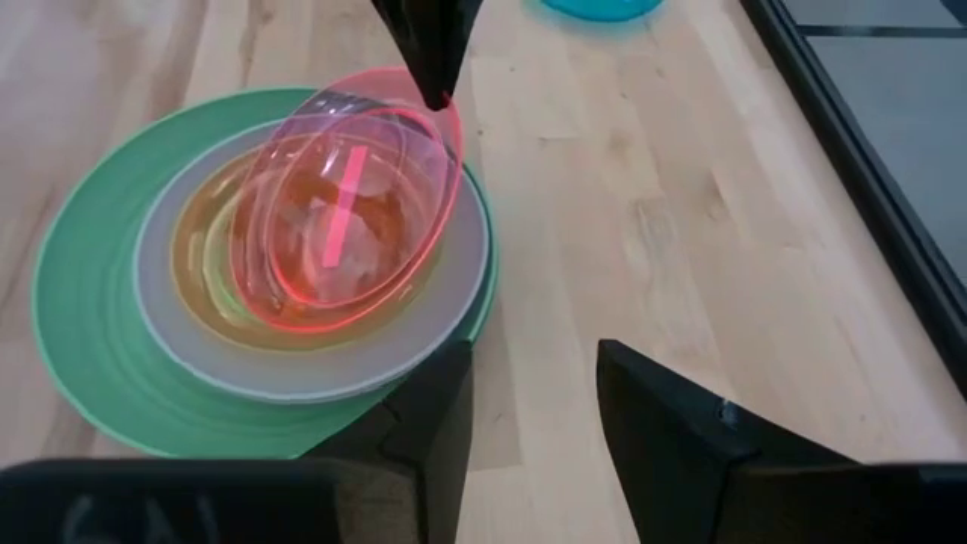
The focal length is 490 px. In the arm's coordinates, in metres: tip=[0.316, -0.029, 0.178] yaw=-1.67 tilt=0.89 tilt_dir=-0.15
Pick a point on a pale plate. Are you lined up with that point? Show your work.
Pale plate: at (438, 309)
Going straight down, the gripper lands at: (483, 478)
Error right in the picture ≈ -0.029 m
Error up in the picture ≈ 0.080 m
Picture right, in the arm's axes = (cos(yaw), sin(yaw)) = (cos(-1.67), sin(-1.67)) = (-0.099, -0.995)
Picture up, in the arm's axes = (-sin(yaw), cos(yaw)) = (0.995, -0.099)
Move = error right × picture right + error up × picture up = -0.029 × (-0.099, -0.995) + 0.080 × (0.995, -0.099) = (0.082, 0.021) m
New position = tip + move = (0.316, -0.029) + (0.082, 0.021) = (0.398, -0.008) m
Length of the move = √(0.082² + 0.021²) = 0.085 m
Lined up (within 0.02 m)? 0.085 ≥ 0.02, so no
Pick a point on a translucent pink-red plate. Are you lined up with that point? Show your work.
Translucent pink-red plate: at (363, 197)
Going straight down, the gripper lands at: (483, 478)
Error right in the picture ≈ -0.081 m
Error up in the picture ≈ 0.161 m
Picture right, in the arm's axes = (cos(yaw), sin(yaw)) = (cos(-1.67), sin(-1.67)) = (-0.099, -0.995)
Picture up, in the arm's axes = (-sin(yaw), cos(yaw)) = (0.995, -0.099)
Move = error right × picture right + error up × picture up = -0.081 × (-0.099, -0.995) + 0.161 × (0.995, -0.099) = (0.168, 0.065) m
New position = tip + move = (0.316, -0.029) + (0.168, 0.065) = (0.484, 0.036) m
Length of the move = √(0.168² + 0.065²) = 0.180 m
Lined up (within 0.02 m)? 0.180 ≥ 0.02, so no
